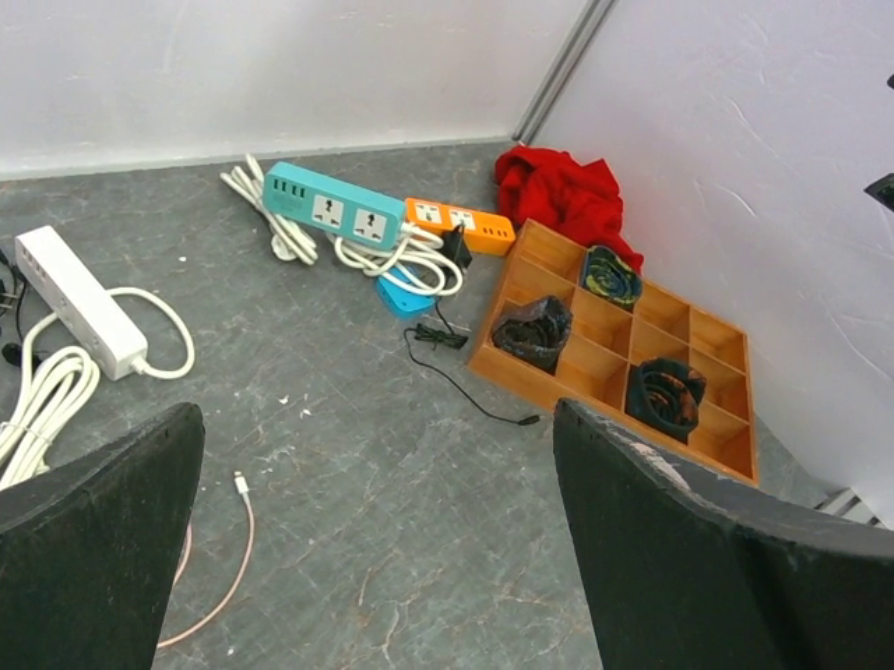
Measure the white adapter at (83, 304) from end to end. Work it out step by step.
Actual size ≈ 15.8 cm
Edge pixels: (25, 233), (132, 364)
Apparent size = √((132 - 25)² + (364 - 233)²) = 169 px
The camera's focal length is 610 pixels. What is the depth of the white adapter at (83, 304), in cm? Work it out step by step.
Distance = focal length × actual size / apparent size = 610 × 15.8 / 169 = 57.0 cm
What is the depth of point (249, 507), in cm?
52.2
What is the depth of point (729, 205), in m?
0.820
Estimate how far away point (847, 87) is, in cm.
68.2
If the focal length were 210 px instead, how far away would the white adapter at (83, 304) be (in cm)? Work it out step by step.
Distance = focal length × actual size / apparent size = 210 × 15.8 / 169 = 19.6 cm
